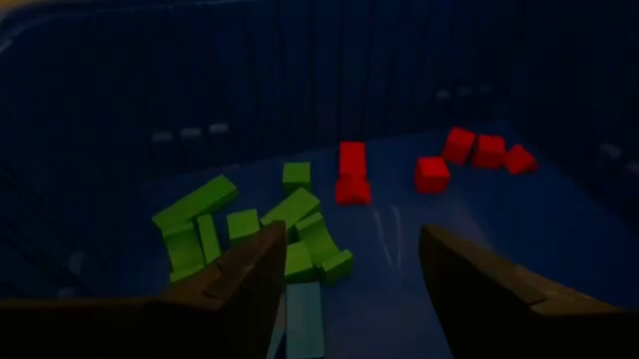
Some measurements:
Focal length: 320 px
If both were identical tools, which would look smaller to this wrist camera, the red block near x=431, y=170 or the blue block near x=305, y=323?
the red block
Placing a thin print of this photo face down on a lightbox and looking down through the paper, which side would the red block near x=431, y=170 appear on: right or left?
left
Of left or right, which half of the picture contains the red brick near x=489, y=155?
right
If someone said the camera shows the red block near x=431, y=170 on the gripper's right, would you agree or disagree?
agree
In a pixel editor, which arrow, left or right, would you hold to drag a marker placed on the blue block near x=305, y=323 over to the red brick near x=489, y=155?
right
